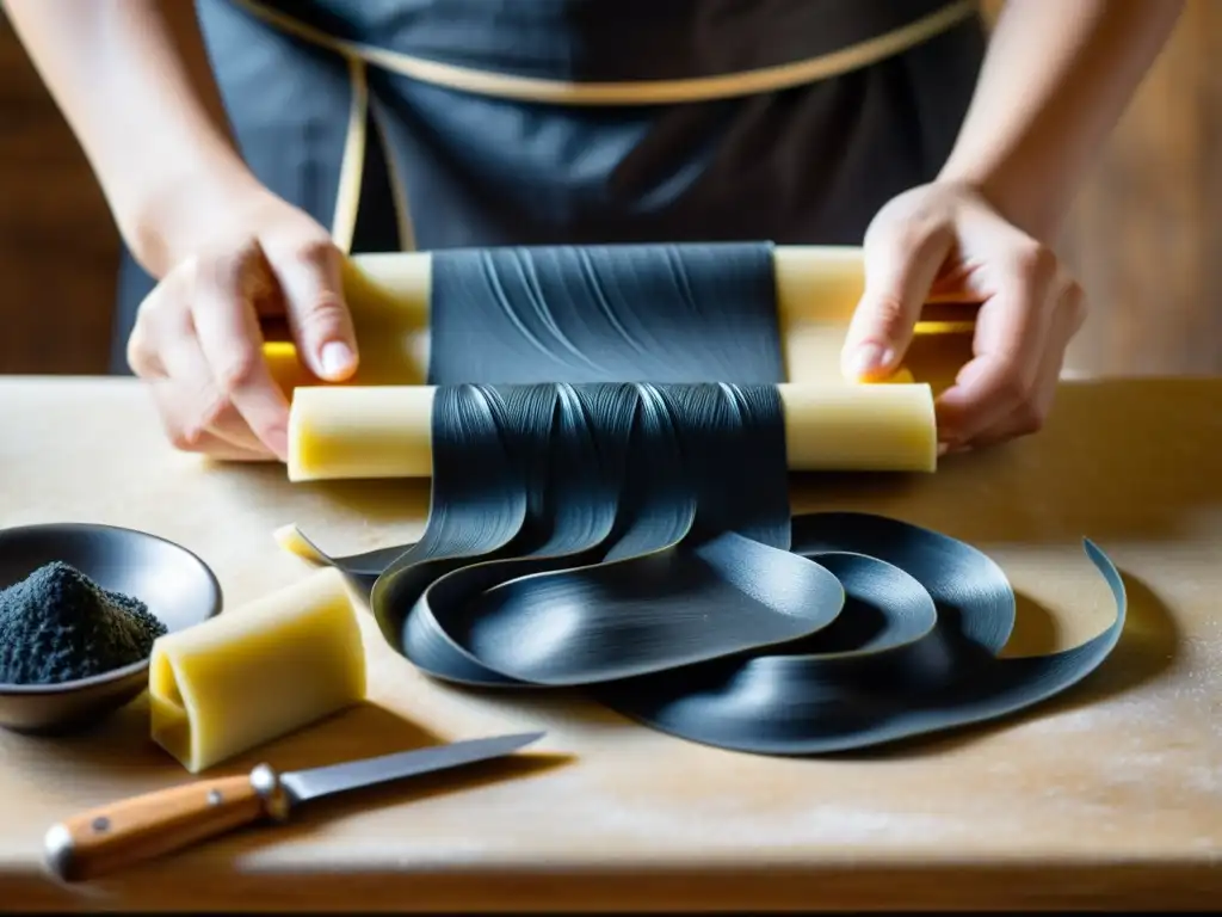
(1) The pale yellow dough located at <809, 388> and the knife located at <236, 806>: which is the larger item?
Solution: The pale yellow dough
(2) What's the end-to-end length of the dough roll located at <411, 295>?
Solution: Around 37.2 cm
